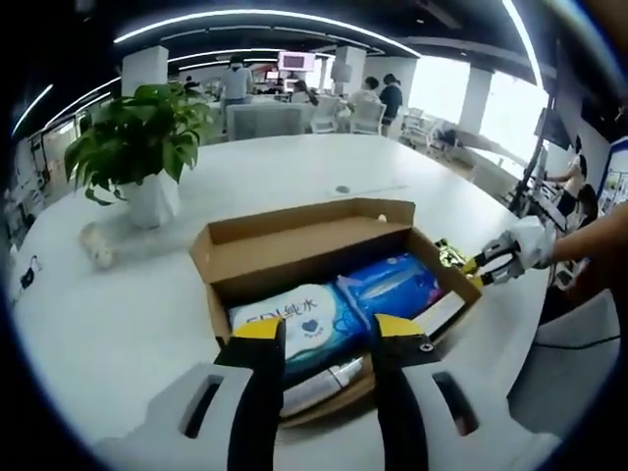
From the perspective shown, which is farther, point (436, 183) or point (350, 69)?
point (350, 69)

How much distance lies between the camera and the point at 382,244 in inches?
11.20

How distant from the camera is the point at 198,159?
66.6 cm

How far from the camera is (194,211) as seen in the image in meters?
0.417

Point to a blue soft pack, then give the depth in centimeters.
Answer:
(392, 285), 24.5 centimeters

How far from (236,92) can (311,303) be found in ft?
8.809

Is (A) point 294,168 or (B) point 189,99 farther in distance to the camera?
(A) point 294,168

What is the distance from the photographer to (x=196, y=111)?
0.332 metres

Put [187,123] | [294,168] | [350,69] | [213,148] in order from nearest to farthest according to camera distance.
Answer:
[187,123]
[294,168]
[213,148]
[350,69]

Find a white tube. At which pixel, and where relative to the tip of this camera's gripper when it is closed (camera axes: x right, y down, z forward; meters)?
(319,385), offset (-0.001, 0.110, 0.044)

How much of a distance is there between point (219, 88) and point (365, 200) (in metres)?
2.720

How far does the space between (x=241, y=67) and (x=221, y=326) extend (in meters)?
2.773

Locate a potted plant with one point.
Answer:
(137,138)

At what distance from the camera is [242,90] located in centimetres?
202.0

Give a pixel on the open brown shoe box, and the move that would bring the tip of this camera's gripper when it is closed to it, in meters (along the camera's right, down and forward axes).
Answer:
[294, 231], offset (-0.048, -0.045, 0.246)

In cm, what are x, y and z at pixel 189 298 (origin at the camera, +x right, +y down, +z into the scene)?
(-20.1, 10.7, 25.4)

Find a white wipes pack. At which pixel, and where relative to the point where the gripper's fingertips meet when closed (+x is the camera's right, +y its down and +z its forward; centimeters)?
(294,319), offset (-2.6, 4.1, 7.0)

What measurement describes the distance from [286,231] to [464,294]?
1.014 feet

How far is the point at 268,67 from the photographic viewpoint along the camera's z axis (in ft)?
16.378

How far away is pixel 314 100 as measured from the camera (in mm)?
2418

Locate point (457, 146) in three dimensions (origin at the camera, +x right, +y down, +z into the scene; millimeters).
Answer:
(2990, -1801, 3665)

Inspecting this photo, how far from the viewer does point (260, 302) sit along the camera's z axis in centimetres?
21.0
